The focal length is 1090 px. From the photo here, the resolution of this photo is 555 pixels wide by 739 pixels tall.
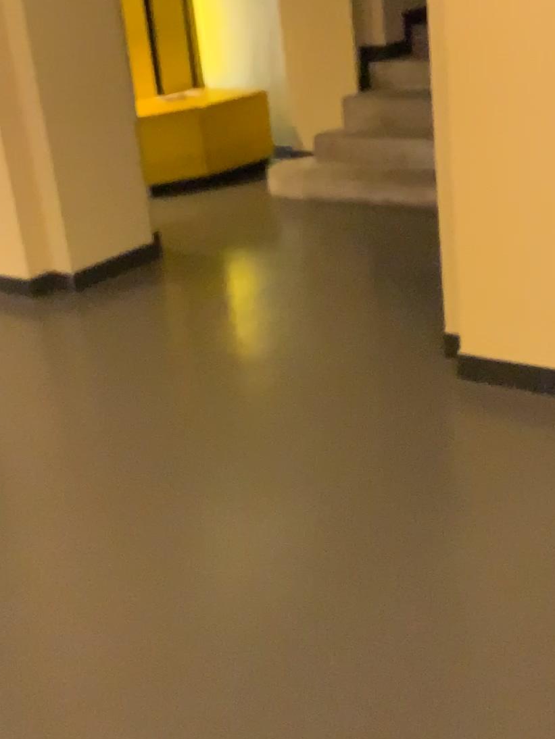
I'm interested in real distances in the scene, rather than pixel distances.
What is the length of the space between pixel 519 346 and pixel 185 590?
4.51 ft

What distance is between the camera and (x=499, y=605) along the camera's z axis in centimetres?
237

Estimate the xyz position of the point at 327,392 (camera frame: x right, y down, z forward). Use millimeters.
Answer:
(160, 74, 3534)

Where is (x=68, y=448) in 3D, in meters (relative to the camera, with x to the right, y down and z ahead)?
(-0.64, 0.24, 3.34)

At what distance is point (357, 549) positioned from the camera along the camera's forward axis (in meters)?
2.65

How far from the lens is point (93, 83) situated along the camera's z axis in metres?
4.69

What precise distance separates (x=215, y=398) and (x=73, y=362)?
0.69m

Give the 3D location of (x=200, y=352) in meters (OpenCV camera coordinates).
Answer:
(-0.28, -0.06, 3.99)

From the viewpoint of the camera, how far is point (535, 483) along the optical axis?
112 inches

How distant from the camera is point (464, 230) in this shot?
3.37 metres

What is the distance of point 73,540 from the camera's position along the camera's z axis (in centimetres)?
283

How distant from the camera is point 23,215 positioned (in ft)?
15.5

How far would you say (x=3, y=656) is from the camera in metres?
2.39

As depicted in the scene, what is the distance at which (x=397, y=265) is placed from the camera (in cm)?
474
